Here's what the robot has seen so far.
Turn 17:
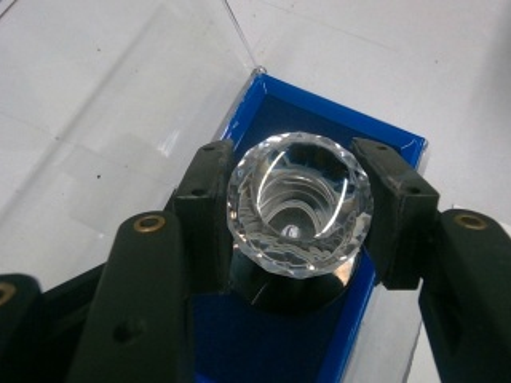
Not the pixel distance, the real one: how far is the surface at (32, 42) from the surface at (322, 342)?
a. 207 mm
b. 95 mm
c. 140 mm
a.

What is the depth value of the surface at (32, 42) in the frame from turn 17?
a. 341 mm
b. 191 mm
b.

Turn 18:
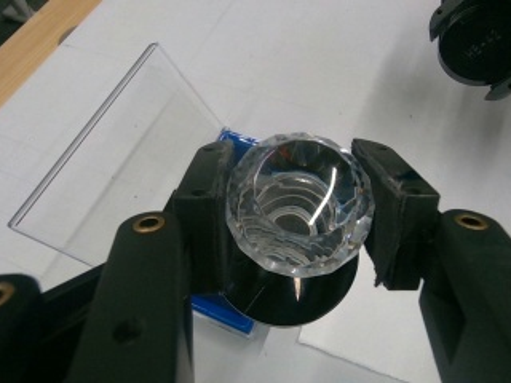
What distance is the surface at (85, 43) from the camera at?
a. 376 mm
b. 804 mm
a.

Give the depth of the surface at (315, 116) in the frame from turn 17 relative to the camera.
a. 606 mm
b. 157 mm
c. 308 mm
b.

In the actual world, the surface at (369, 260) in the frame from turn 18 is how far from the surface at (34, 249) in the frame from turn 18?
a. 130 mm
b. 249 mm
b.

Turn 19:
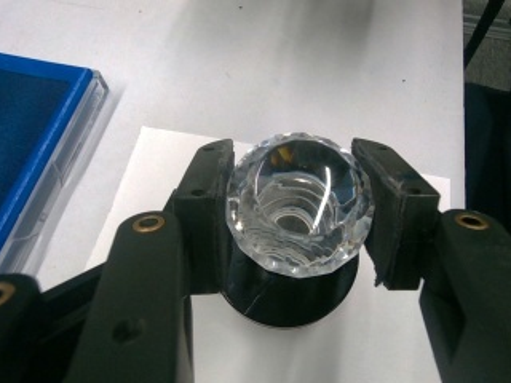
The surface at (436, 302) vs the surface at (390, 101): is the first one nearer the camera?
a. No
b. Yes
b.

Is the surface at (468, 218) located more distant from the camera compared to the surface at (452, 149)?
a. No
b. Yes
a.

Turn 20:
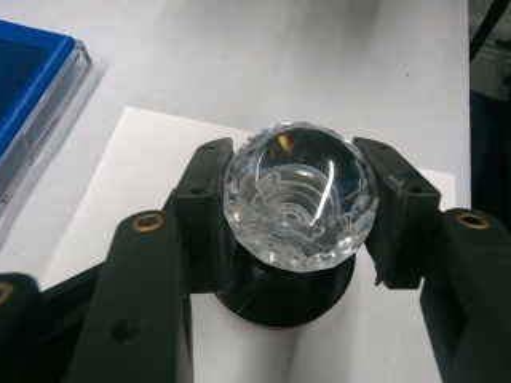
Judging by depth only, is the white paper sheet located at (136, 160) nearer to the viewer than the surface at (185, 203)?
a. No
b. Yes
a.

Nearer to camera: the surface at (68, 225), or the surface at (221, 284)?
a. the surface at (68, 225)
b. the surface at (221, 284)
b.

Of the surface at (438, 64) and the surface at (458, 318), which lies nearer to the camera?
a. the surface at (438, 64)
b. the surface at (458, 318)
b.

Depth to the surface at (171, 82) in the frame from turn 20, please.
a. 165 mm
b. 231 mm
a.

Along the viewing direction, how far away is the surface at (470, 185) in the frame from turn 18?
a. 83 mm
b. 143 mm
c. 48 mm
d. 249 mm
d.

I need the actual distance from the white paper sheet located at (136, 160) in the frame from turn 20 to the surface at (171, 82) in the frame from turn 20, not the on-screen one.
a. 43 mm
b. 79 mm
a.

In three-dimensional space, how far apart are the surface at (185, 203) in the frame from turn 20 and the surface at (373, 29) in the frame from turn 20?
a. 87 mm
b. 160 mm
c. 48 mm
b.

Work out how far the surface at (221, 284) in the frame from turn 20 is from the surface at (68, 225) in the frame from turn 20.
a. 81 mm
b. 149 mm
a.

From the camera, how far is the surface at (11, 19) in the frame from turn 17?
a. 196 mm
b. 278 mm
a.

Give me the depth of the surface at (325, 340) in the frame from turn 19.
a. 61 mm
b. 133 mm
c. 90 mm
b.

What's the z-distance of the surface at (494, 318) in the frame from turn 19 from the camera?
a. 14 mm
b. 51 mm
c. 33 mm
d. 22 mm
b.

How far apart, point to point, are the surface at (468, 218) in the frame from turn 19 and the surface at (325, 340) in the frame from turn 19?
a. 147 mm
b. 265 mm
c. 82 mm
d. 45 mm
c.

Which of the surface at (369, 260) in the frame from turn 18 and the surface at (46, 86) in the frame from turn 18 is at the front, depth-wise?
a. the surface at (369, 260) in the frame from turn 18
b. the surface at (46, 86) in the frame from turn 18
a.

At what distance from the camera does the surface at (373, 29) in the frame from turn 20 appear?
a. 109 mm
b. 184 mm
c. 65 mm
b.

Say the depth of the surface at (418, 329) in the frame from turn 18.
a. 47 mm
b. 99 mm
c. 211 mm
c.

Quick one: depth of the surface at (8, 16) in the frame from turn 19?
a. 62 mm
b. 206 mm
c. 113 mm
b.

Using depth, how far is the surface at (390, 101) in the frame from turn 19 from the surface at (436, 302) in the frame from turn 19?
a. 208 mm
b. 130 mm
b.

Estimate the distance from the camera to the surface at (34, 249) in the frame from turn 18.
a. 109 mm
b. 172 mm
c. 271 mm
c.

